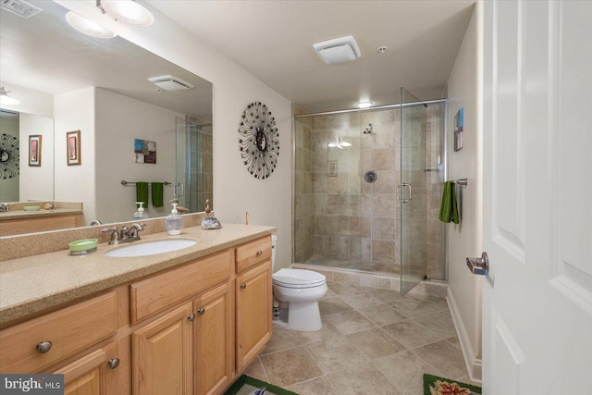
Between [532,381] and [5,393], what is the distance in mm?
1207

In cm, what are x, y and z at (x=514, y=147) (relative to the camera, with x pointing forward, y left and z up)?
(66, -51, 12)

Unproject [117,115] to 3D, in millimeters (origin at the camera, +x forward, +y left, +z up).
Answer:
(1636, 1026, 474)

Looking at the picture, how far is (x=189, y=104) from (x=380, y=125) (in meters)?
2.81

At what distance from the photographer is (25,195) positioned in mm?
1290

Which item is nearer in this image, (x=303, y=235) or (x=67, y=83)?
(x=67, y=83)

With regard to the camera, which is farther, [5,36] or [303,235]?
[303,235]

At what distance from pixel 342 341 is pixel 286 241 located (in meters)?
1.59

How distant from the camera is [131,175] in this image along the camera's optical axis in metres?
1.73

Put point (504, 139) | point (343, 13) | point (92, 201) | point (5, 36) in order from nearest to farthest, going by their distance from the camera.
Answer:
point (504, 139) → point (5, 36) → point (92, 201) → point (343, 13)

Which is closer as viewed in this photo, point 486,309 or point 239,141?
point 486,309

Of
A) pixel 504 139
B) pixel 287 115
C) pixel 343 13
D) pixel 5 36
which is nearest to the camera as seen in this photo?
pixel 504 139

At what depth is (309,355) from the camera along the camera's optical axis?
201cm

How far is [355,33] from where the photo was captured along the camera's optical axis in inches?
82.4

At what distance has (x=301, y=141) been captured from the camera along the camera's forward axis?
3.93 metres

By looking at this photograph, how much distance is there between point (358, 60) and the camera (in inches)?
99.8

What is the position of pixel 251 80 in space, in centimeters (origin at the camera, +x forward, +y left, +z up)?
(279, 44, 115)

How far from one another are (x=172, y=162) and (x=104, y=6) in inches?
36.1

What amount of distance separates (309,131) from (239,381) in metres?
3.32

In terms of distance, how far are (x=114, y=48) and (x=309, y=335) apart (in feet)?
7.73

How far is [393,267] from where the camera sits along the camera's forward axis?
382cm

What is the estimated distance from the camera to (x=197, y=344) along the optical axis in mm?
1336

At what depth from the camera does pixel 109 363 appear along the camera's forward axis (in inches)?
37.0
